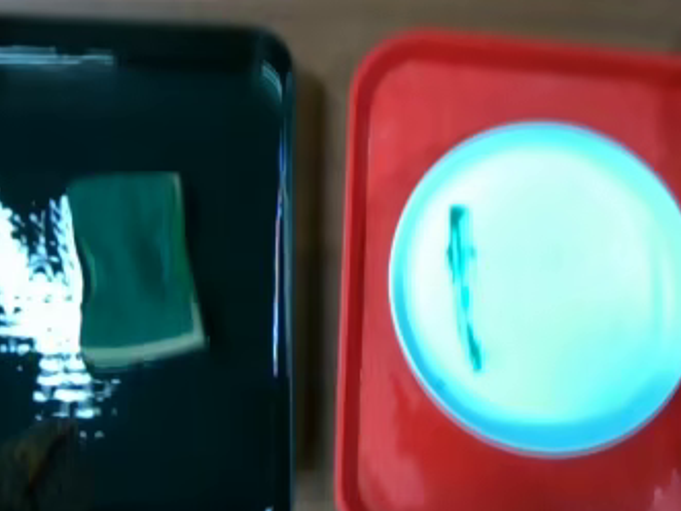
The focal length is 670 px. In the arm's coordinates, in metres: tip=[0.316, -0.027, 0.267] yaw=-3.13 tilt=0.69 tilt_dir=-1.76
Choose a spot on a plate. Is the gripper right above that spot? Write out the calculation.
Plate: at (544, 281)
Going straight down, the gripper lands at: (337, 385)
Error right in the picture ~ 0.119 m
Error up in the picture ~ 0.061 m
Picture right, in the arm's axes = (cos(yaw), sin(yaw)) = (cos(-3.13), sin(-3.13)) = (-1.000, -0.012)
Picture up, in the arm's axes = (-sin(yaw), cos(yaw)) = (0.012, -1.000)
Move = error right * picture right + error up * picture up = 0.119 * (-1.000, -0.012) + 0.061 * (0.012, -1.000) = (-0.118, -0.062) m
New position = tip + move = (0.316, -0.027) + (-0.118, -0.062) = (0.198, -0.089) m
Length of the move = sqrt((-0.118)**2 + (-0.062)**2) = 0.133 m
Lined up (within 0.02 m)? 0.133 >= 0.02, so no
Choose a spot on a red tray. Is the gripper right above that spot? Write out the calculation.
Red tray: at (457, 507)
Going straight down, the gripper lands at: (337, 385)
Error right in the picture ~ 0.067 m
Error up in the picture ~ -0.064 m
Picture right, in the arm's axes = (cos(yaw), sin(yaw)) = (cos(-3.13), sin(-3.13)) = (-1.000, -0.012)
Picture up, in the arm's axes = (-sin(yaw), cos(yaw)) = (0.012, -1.000)
Move = error right * picture right + error up * picture up = 0.067 * (-1.000, -0.012) + (-0.064) * (0.012, -1.000) = (-0.068, 0.063) m
New position = tip + move = (0.316, -0.027) + (-0.068, 0.063) = (0.248, 0.036) m
Length of the move = sqrt((-0.068)**2 + 0.063**2) = 0.093 m
Lined up (within 0.02 m)? 0.093 >= 0.02, so no
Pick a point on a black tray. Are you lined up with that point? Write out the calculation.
Black tray: at (56, 99)
Going straight down, the gripper lands at: (337, 385)
Error right in the picture ~ -0.159 m
Error up in the picture ~ 0.150 m
Picture right, in the arm's axes = (cos(yaw), sin(yaw)) = (cos(-3.13), sin(-3.13)) = (-1.000, -0.012)
Picture up, in the arm's axes = (-sin(yaw), cos(yaw)) = (0.012, -1.000)
Move = error right * picture right + error up * picture up = -0.159 * (-1.000, -0.012) + 0.150 * (0.012, -1.000) = (0.161, -0.148) m
New position = tip + move = (0.316, -0.027) + (0.161, -0.148) = (0.477, -0.175) m
Length of the move = sqrt(0.161**2 + (-0.148)**2) = 0.219 m
Lined up (within 0.02 m)? 0.219 >= 0.02, so no
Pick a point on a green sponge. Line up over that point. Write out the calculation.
Green sponge: at (142, 326)
Going straight down, the gripper lands at: (337, 385)
Error right in the picture ~ -0.096 m
Error up in the picture ~ 0.028 m
Picture right, in the arm's axes = (cos(yaw), sin(yaw)) = (cos(-3.13), sin(-3.13)) = (-1.000, -0.012)
Picture up, in the arm's axes = (-sin(yaw), cos(yaw)) = (0.012, -1.000)
Move = error right * picture right + error up * picture up = -0.096 * (-1.000, -0.012) + 0.028 * (0.012, -1.000) = (0.096, -0.027) m
New position = tip + move = (0.316, -0.027) + (0.096, -0.027) = (0.412, -0.054) m
Length of the move = sqrt(0.096**2 + (-0.027)**2) = 0.100 m
Lined up to begin with (within 0.02 m)? 0.100 >= 0.02, so no
